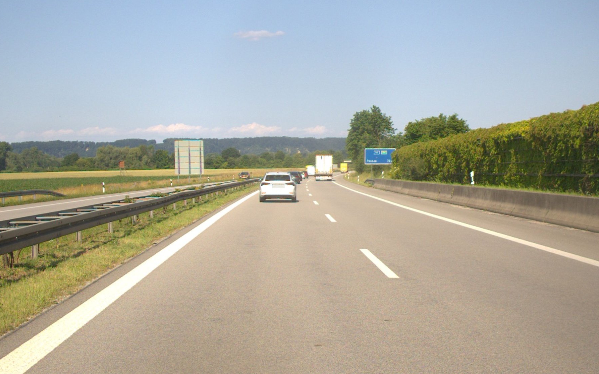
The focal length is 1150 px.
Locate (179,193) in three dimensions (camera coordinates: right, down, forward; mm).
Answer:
(-3950, 202, 37697)

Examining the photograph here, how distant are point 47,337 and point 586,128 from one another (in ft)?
96.6

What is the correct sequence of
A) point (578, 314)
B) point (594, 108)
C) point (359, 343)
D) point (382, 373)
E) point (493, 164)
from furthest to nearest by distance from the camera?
point (493, 164) → point (594, 108) → point (578, 314) → point (359, 343) → point (382, 373)

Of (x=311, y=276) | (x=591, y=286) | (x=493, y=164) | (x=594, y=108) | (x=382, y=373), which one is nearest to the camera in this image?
(x=382, y=373)

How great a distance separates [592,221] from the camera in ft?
99.4

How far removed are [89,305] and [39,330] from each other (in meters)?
2.04

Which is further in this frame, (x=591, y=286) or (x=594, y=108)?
(x=594, y=108)

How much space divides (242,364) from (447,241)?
51.7ft

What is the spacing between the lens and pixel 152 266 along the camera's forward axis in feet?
60.0

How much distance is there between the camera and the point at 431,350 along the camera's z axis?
10.1 meters

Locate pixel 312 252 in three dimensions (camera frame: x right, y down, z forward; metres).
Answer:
(0.25, 1.21, 21.33)

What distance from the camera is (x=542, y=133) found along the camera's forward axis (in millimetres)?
43963

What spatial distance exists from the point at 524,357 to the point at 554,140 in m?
34.0

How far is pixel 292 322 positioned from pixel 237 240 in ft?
43.4

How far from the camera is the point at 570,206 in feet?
109

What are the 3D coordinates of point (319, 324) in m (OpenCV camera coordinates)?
(0.20, 1.38, 11.61)

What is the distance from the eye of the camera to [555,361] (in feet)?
31.0

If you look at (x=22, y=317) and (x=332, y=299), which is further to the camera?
(x=332, y=299)

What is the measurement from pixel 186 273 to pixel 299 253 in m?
4.13

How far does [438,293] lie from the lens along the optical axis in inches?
573

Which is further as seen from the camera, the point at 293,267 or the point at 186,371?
the point at 293,267

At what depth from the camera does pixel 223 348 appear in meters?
10.1

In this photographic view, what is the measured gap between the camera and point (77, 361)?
938 centimetres
